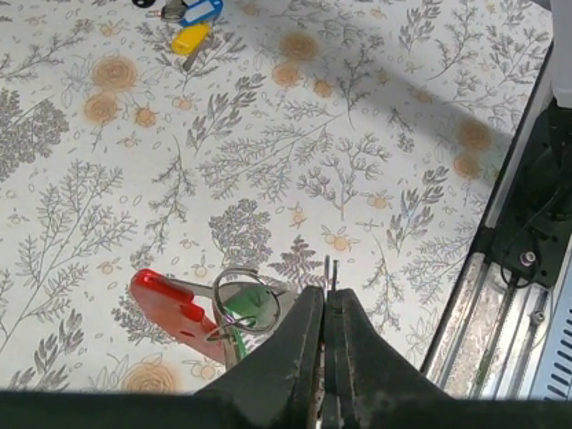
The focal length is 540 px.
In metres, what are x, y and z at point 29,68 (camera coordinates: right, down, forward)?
(-0.230, -0.131, 0.505)

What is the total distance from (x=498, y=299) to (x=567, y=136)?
6.05 inches

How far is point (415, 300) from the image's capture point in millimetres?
457

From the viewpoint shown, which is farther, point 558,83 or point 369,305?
point 369,305

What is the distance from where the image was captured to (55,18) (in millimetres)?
532

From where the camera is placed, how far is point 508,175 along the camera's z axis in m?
0.526

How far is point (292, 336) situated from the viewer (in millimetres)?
102

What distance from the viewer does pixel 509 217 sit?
49.4 cm

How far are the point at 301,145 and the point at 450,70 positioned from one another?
200 mm

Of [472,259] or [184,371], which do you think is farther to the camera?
[472,259]

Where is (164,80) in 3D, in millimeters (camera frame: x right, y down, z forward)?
(-113, -126, 519)

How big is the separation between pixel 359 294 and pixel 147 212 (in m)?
0.191

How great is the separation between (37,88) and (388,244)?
13.45 inches

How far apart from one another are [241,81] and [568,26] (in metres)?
0.295

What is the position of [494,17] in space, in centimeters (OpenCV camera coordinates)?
(24.9, -23.6, 62.3)

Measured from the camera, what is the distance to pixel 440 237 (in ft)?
1.596

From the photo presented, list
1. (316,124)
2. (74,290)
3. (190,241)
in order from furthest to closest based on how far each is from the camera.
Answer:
(316,124) > (190,241) > (74,290)

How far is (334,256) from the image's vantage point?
1.526ft

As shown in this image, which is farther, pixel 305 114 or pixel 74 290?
pixel 305 114

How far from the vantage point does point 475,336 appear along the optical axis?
1.474 ft

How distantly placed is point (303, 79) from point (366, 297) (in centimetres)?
23.1

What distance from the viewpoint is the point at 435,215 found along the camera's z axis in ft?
1.628

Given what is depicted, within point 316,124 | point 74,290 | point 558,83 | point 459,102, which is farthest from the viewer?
point 459,102
